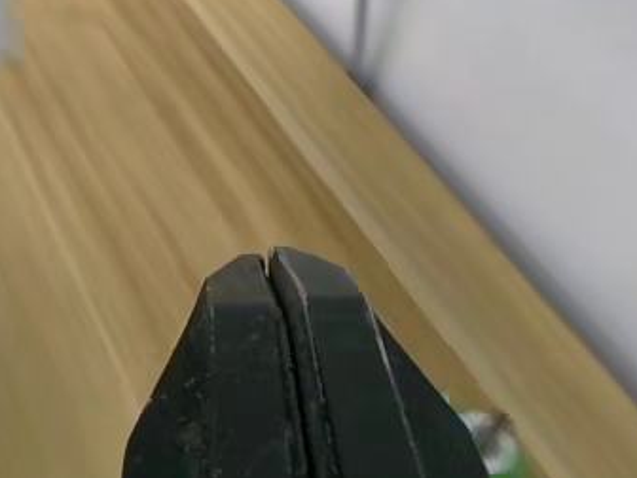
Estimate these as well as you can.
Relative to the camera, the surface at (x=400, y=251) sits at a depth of 38.8 cm.
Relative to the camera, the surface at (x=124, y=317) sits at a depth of 35.3 cm.
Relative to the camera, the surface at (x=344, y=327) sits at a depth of 7.6 cm.
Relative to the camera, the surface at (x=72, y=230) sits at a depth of 37.6 cm.
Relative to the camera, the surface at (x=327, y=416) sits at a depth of 6.7 cm.
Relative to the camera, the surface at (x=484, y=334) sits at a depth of 36.7 cm.
